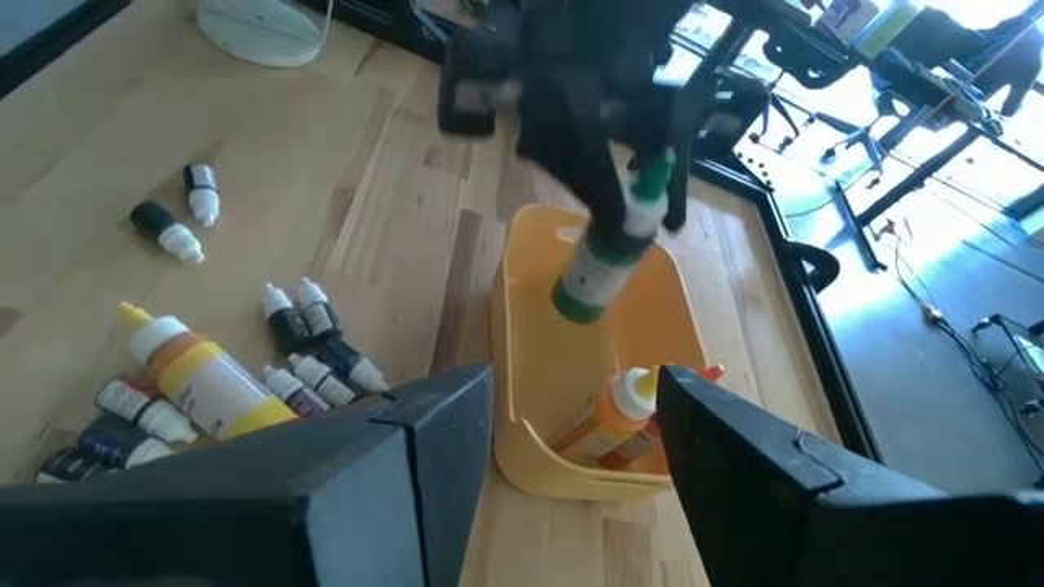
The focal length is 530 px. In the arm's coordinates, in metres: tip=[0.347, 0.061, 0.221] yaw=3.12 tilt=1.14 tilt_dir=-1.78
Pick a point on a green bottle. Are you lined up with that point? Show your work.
Green bottle: pixel (607, 245)
Going straight down, the gripper lands: below the image
Offset right in the image ≈ 0.056 m
Offset up in the image ≈ 0.137 m
Image right, in the arm's axes = (cos(yaw), sin(yaw)) = (cos(3.12), sin(3.12)) = (-1.000, 0.022)
Image up, in the arm's axes = (-sin(yaw), cos(yaw)) = (-0.022, -1.000)
Move = offset right · image right + offset up · image up = 0.056 · (-1.000, 0.022) + 0.137 · (-0.022, -1.000) = (-0.059, -0.136) m
New position = tip + move = (0.347, 0.061) + (-0.059, -0.136) = (0.288, -0.075) m
Length of the move = √((-0.059)² + (-0.136)²) = 0.148 m
Lined up (within 0.02 m)? 0.148 ≥ 0.02, so no
